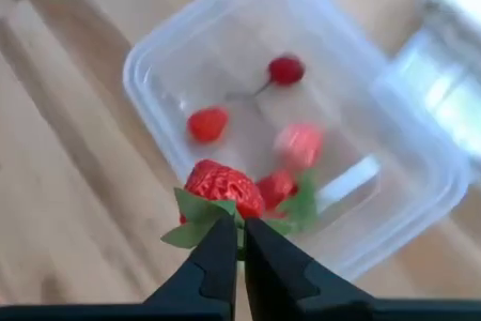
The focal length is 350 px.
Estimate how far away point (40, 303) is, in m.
0.24
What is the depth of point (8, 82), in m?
0.28
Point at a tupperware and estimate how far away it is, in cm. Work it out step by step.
Position in the image: (148, 64)
Endpoints: (187, 5), (393, 251)
Apparent size = sqrt((393 - 187)**2 + (251 - 5)**2) = 321 px
Physical size ~ 17.6 cm
Depth = focal length * physical size / apparent size = 350 * 17.6 / 321 = 19.2 cm
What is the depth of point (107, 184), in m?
0.25
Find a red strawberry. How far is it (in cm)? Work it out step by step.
Position in the image: (225, 185)
Endpoints: (192, 172), (264, 203)
Apparent size = sqrt((264 - 192)**2 + (203 - 172)**2) = 78 px
Physical size ~ 2.9 cm
Depth = focal length * physical size / apparent size = 350 * 2.9 / 78 = 13.0 cm
